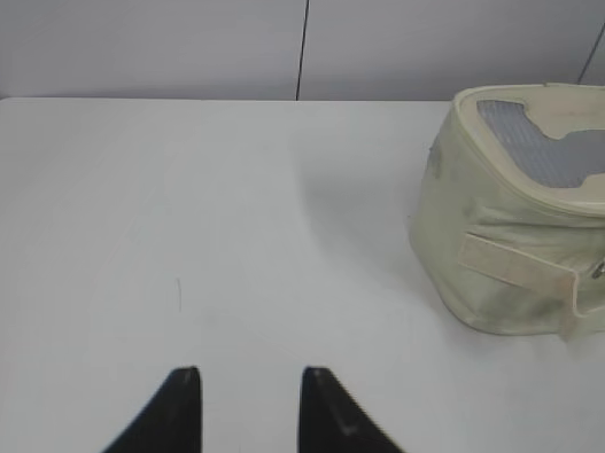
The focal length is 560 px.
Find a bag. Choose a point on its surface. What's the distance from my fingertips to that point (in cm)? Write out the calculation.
Where the fingertips would meet: at (250, 418), depth ≈ 12.0 cm
Bag: at (509, 224), depth ≈ 37.5 cm
Ahead = object depth - fingertip depth = 37.5 - 12.0 = 25.5 cm
Right of the fingertips ≈ 17.6 cm
Down from the fingertips ≈ -5.4 cm
Straight-line distance = √(ahead² + right² + down²) = √(25.5² + 17.6² + (-5.4)²) = 31.5 cm
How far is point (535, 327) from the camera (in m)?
0.44
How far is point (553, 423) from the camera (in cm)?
39.5
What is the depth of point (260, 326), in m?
0.45
